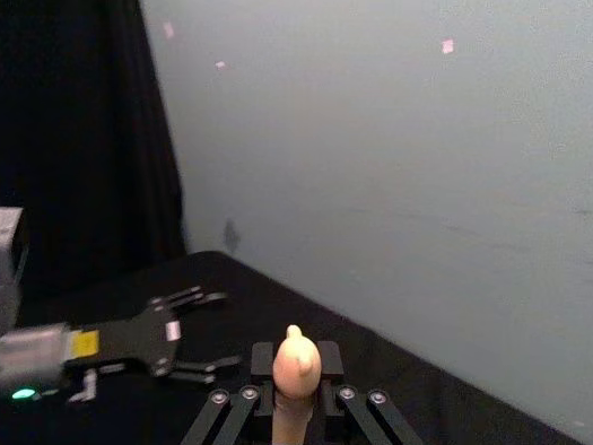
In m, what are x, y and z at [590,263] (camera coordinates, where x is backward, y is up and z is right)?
(-0.381, -0.034, 0.244)

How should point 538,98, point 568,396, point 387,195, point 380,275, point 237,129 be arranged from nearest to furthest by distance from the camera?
point 538,98 → point 568,396 → point 387,195 → point 380,275 → point 237,129

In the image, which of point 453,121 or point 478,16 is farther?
point 453,121

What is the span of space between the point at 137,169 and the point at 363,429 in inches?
36.68

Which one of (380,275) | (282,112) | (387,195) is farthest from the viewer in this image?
(282,112)

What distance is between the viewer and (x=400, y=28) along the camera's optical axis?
0.457 m

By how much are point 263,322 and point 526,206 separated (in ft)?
1.276

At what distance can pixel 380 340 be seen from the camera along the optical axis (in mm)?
588

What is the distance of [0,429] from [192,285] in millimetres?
368

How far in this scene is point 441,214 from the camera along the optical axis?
482mm

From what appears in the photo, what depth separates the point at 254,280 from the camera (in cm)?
78.6

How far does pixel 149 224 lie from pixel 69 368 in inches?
25.65

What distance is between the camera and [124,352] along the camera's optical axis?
38.1 centimetres

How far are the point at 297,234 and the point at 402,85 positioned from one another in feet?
0.988

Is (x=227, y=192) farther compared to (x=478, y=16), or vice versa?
(x=227, y=192)

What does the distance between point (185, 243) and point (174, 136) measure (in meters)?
0.268

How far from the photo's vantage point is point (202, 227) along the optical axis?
97.5 centimetres

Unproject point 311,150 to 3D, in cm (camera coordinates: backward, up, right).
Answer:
(-61.8, 10.0, 2.0)

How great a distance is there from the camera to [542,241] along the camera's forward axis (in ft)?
1.332

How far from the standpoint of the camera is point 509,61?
38.4 centimetres

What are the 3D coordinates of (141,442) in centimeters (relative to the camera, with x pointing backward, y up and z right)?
(-45.1, -22.6, -15.9)

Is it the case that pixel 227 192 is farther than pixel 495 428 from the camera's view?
Yes

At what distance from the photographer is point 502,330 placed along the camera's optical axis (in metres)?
0.462
